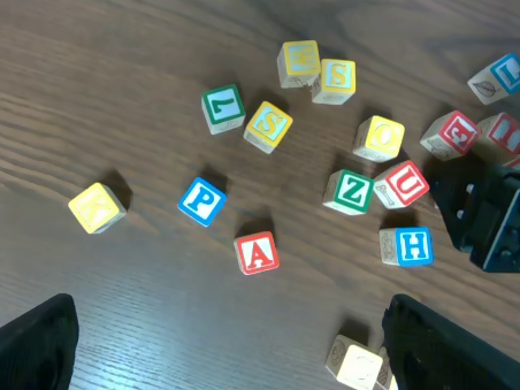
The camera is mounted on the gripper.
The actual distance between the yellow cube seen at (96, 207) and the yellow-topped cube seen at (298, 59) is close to 0.21 metres.
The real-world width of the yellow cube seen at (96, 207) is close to 0.03 metres.
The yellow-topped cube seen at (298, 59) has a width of 0.04 metres.
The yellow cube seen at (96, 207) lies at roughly 0.30 metres from the camera.
